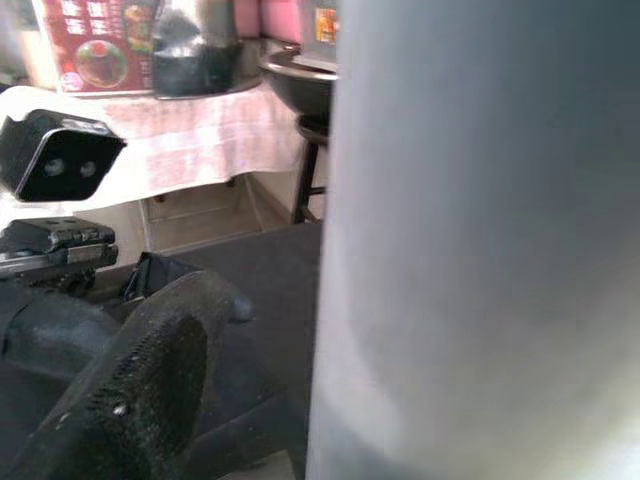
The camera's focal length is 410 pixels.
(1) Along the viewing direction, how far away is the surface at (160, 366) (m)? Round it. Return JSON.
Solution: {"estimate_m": 0.07}
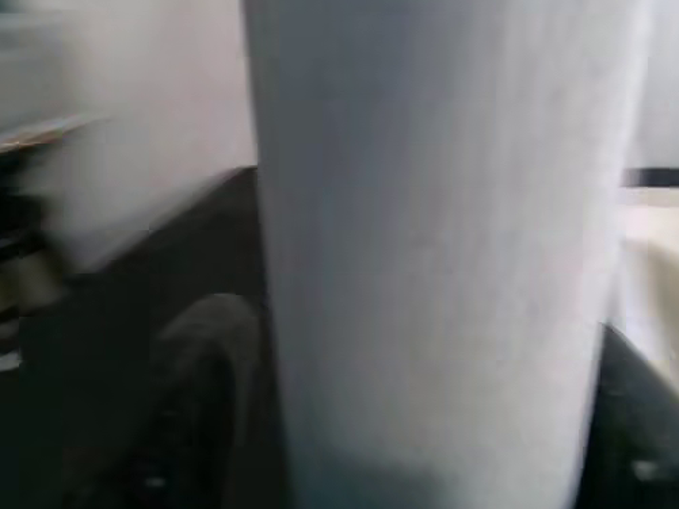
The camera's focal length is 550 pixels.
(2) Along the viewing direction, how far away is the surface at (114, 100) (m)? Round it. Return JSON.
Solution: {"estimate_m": 0.82}
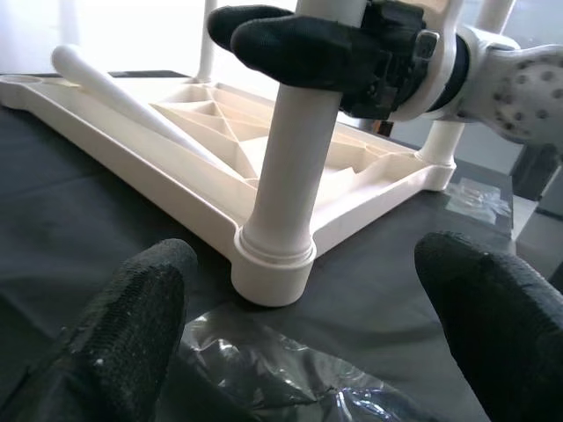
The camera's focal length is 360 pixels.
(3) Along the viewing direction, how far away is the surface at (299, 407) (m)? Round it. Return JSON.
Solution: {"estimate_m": 0.19}
